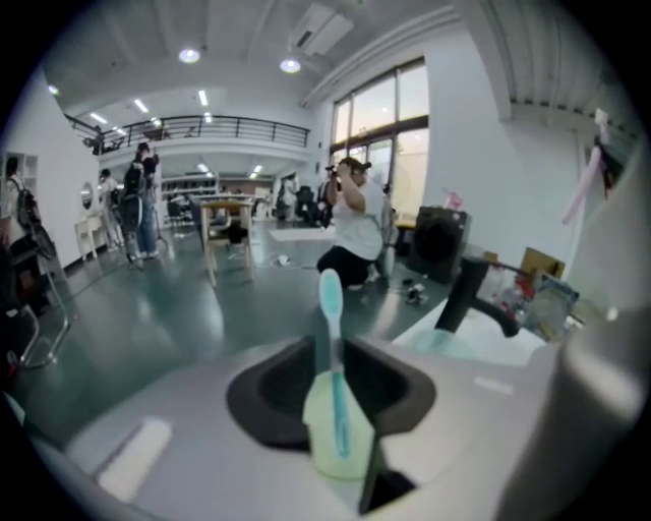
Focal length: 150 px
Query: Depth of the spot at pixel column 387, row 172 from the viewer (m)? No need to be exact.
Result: 3.0m.
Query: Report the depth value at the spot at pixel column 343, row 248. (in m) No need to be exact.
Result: 1.2m.
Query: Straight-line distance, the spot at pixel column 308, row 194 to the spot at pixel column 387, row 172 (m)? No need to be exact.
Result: 2.0m.
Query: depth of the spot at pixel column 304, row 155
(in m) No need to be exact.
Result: 4.9m.
